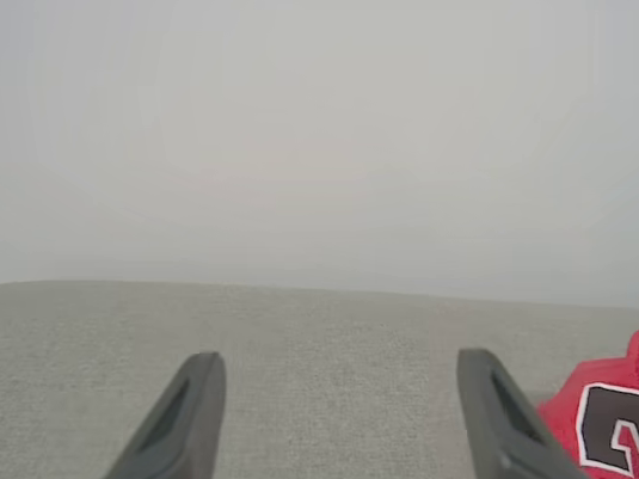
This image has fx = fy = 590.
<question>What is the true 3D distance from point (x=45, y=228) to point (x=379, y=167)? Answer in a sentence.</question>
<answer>The 3D distance between point (x=45, y=228) and point (x=379, y=167) comes to 35.6 cm.</answer>
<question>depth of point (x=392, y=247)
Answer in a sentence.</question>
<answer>The estimated depth of point (x=392, y=247) from the camera is 65.8 cm.</answer>
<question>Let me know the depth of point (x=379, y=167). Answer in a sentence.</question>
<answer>The range from the camera to point (x=379, y=167) is 61.6 cm.</answer>
